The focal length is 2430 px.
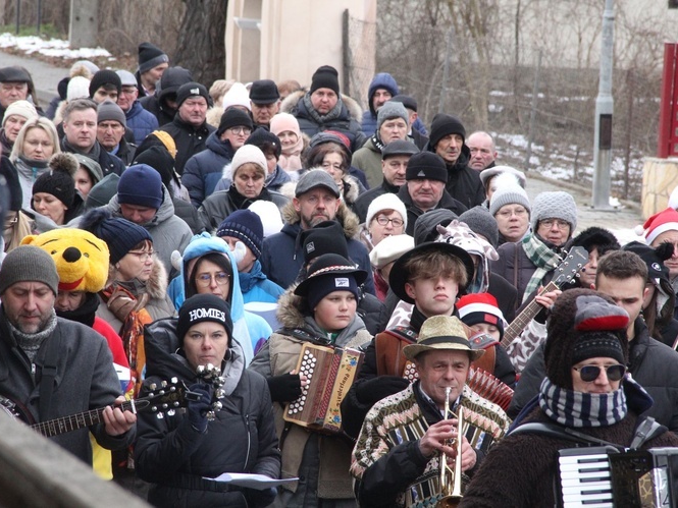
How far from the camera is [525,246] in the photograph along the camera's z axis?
51.1ft

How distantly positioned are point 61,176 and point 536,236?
3.34m

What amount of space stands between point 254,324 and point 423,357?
3.29 metres

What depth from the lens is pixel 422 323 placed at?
11.7m

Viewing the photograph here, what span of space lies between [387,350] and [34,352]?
2036 millimetres

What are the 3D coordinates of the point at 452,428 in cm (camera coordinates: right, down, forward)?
(45, 70, 972)

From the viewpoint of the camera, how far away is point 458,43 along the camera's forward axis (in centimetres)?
4336

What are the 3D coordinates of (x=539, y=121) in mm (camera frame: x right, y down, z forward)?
(3512, -2318, 42425)

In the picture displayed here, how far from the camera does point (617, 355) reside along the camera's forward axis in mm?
8724

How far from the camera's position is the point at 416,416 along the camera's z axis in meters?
10.4

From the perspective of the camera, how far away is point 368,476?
10188mm

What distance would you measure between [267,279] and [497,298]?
1.85m

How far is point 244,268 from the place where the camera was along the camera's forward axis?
15083mm

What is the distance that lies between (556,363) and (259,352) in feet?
13.3

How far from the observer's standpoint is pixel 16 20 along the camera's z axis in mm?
71576

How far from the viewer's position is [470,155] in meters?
23.3

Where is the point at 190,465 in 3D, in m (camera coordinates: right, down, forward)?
(-0.67, 0.96, 10.97)

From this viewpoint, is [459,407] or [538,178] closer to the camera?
[459,407]

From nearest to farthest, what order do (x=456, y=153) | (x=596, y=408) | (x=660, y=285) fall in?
(x=596, y=408), (x=660, y=285), (x=456, y=153)

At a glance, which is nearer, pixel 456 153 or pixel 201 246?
pixel 201 246

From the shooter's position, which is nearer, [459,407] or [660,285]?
[459,407]

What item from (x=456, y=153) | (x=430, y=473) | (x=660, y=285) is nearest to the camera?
(x=430, y=473)

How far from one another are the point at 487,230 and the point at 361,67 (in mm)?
23995
